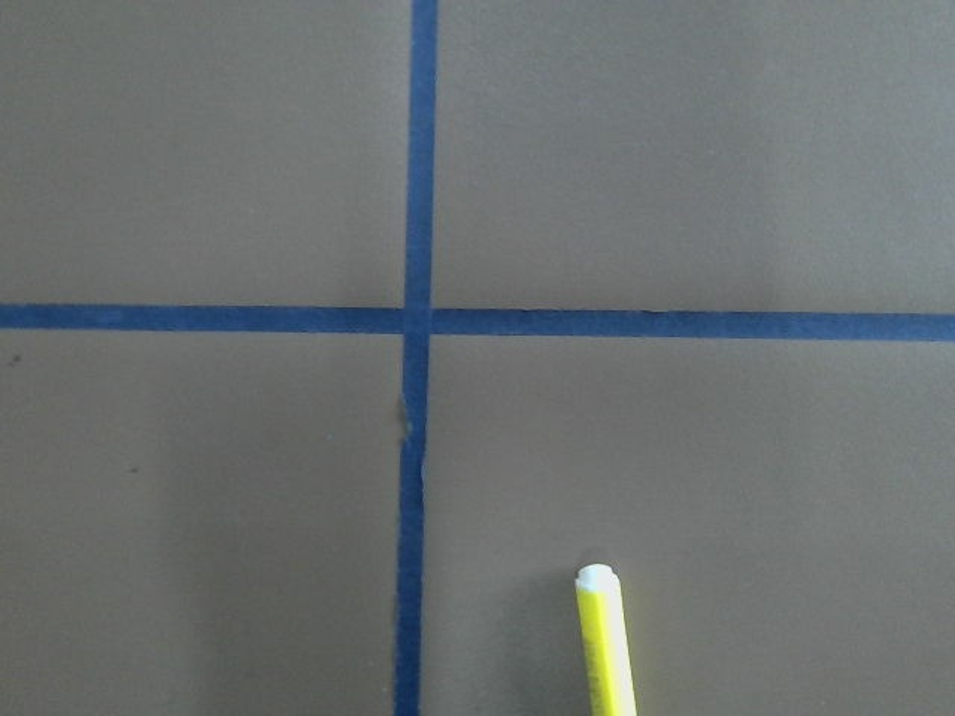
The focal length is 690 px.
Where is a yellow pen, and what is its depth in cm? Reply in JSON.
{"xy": [599, 585], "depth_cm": 24.8}
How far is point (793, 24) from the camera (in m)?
0.26
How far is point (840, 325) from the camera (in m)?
0.26
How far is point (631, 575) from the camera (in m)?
0.26
